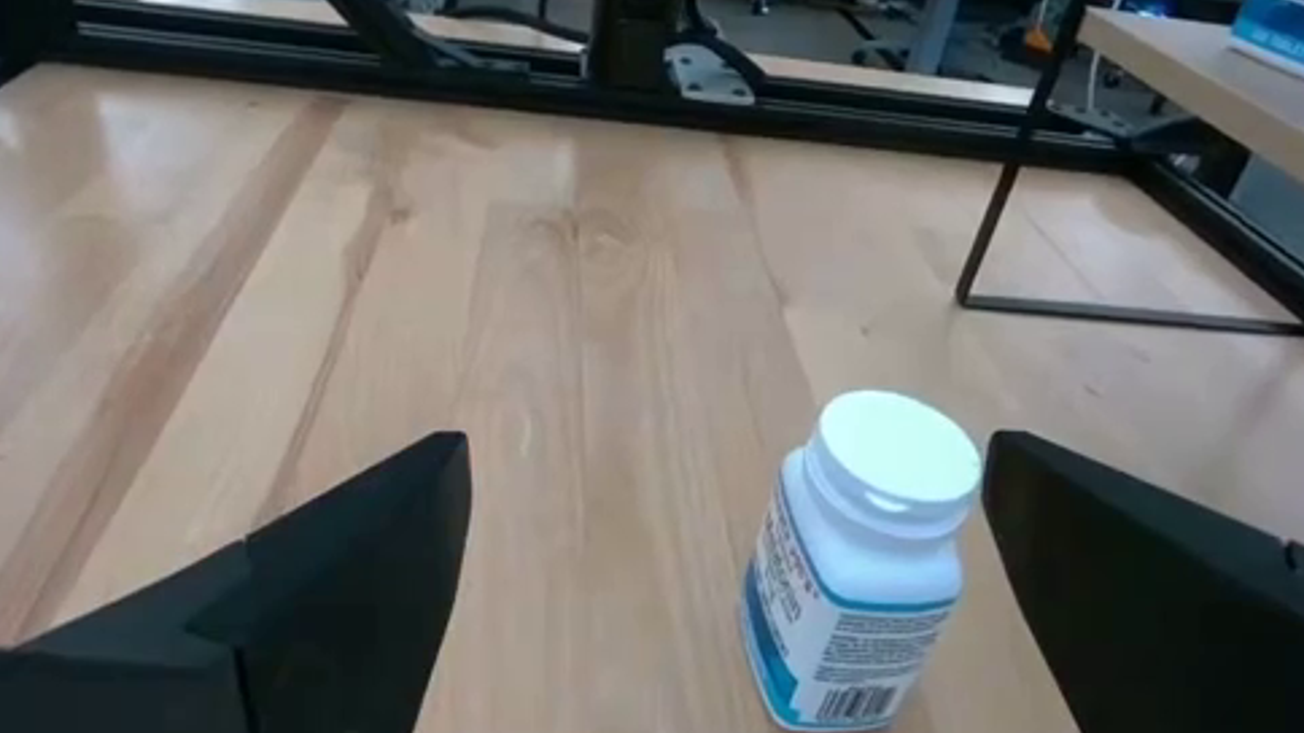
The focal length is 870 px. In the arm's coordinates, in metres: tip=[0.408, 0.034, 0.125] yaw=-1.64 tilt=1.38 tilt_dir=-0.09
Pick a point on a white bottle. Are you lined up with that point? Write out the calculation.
White bottle: at (850, 594)
Going straight down, the gripper lands: below the image
Error right in the image ≈ 0.047 m
Error up in the image ≈ 0.051 m
Image right, in the arm's axes = (cos(yaw), sin(yaw)) = (cos(-1.64), sin(-1.64)) = (-0.069, -0.998)
Image up, in the arm's axes = (-sin(yaw), cos(yaw)) = (0.998, -0.069)
Move = error right × image right + error up × image up = 0.047 × (-0.069, -0.998) + 0.051 × (0.998, -0.069) = (0.048, -0.050) m
New position = tip + move = (0.408, 0.034) + (0.048, -0.050) = (0.456, -0.016) m
Length of the move = √(0.048² + (-0.050)²) = 0.069 m
Lined up (within 0.02 m)? 0.069 ≥ 0.02, so no
